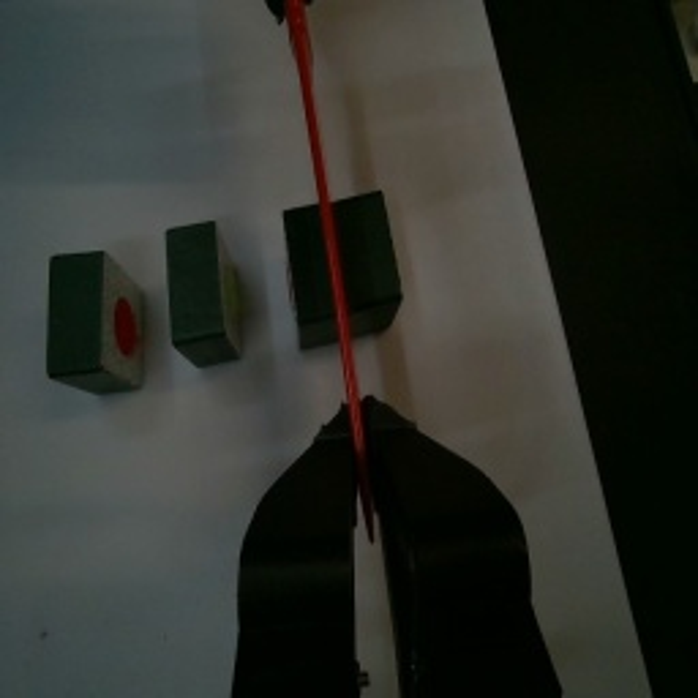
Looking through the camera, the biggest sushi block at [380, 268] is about 0.163 metres away.
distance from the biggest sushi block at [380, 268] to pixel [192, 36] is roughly 0.147 metres
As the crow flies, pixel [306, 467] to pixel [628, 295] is 0.185 metres.
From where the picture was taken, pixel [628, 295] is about 0.202 metres away.
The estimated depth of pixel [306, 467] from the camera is 0.095 metres.
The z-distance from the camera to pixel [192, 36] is 0.217 metres.
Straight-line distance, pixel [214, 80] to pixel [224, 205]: 0.053 metres.
